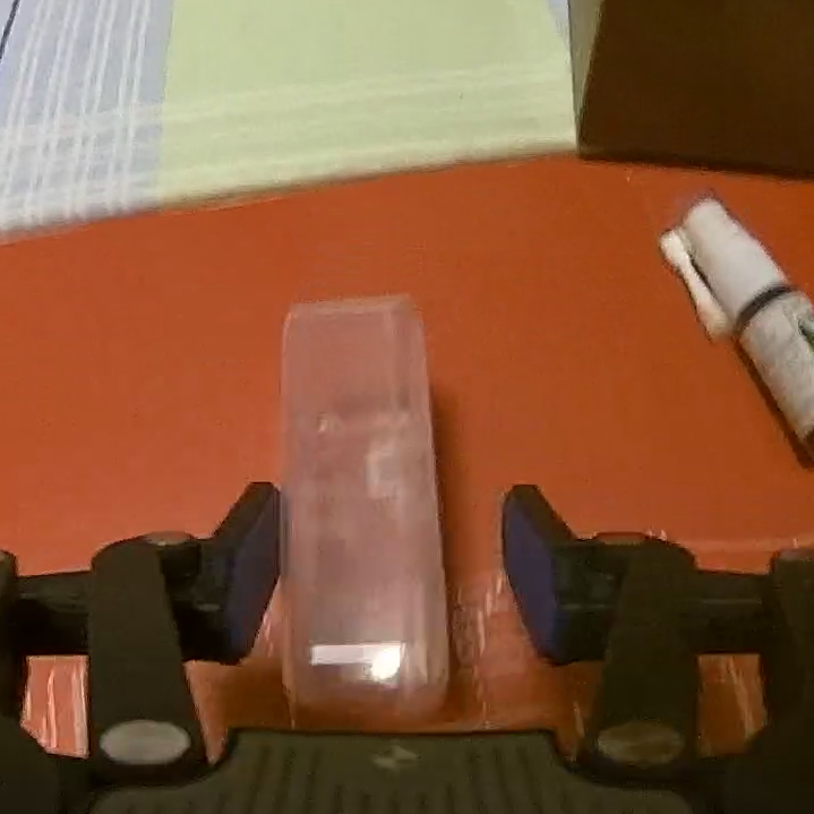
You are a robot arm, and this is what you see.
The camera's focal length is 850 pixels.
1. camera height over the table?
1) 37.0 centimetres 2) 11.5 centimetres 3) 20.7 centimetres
3) 20.7 centimetres
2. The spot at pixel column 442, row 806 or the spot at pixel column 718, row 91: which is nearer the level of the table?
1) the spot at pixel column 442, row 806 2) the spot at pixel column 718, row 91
2) the spot at pixel column 718, row 91
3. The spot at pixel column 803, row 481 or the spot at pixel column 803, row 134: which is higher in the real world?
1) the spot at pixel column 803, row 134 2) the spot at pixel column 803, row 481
1) the spot at pixel column 803, row 134
